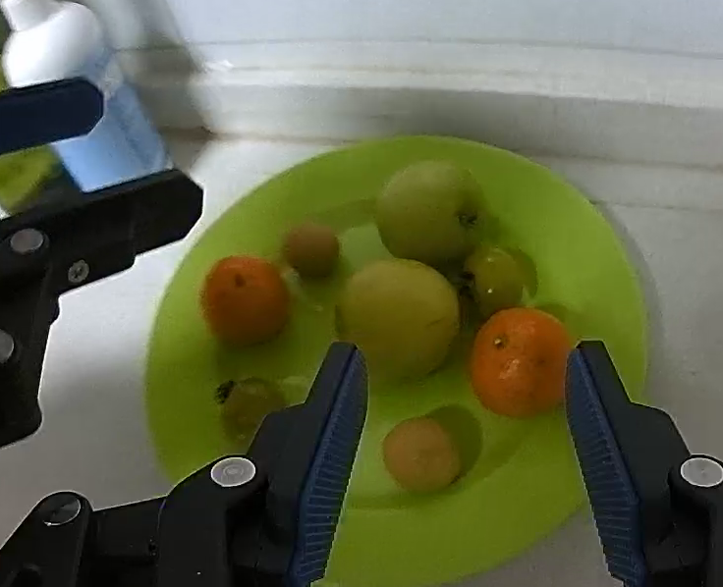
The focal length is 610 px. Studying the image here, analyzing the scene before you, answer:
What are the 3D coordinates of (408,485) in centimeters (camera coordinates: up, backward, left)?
(-7.1, -21.6, -1.5)

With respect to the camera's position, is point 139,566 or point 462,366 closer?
point 139,566

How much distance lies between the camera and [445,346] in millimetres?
228

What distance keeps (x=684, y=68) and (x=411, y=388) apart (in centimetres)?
19.6

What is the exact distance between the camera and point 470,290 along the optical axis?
0.251 meters

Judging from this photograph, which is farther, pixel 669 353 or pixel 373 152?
pixel 373 152

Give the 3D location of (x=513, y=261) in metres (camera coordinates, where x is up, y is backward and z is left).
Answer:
(0.013, -0.245, -0.063)

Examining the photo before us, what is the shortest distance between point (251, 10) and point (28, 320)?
0.860ft

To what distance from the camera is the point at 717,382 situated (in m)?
0.219

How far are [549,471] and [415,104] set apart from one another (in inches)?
7.79

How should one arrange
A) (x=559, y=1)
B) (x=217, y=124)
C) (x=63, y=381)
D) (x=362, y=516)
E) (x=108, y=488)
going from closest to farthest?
(x=362, y=516) < (x=559, y=1) < (x=108, y=488) < (x=63, y=381) < (x=217, y=124)

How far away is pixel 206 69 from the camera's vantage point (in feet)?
1.154

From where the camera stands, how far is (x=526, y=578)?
20.1 cm

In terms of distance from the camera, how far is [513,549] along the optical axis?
191 millimetres

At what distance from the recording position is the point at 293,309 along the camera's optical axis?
0.935ft

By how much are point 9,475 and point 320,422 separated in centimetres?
27.0

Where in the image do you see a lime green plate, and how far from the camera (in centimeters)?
(595, 241), 24.8 centimeters

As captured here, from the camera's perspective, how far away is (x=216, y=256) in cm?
29.9
